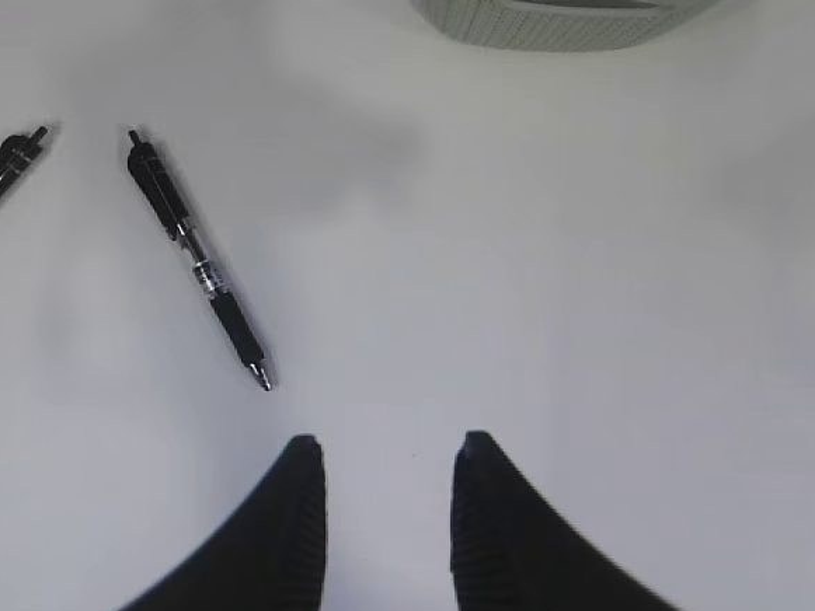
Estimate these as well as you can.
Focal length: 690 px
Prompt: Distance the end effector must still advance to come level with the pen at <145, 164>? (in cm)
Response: 24.5 cm.

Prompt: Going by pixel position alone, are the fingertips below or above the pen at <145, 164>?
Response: Below.

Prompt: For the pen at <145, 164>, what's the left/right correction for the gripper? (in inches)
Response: 4.5 in to the left.

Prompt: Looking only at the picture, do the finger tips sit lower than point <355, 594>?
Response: No.

